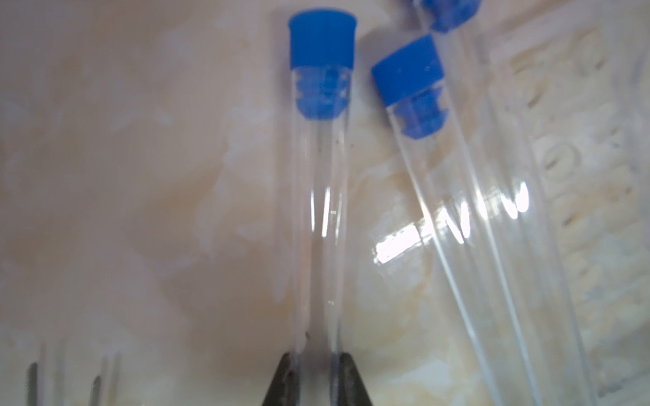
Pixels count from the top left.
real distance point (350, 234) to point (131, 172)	66mm.
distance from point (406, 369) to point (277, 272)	57mm.
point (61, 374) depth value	90mm.
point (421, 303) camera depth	93mm.
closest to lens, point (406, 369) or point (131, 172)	Point (131, 172).
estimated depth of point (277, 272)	87mm.
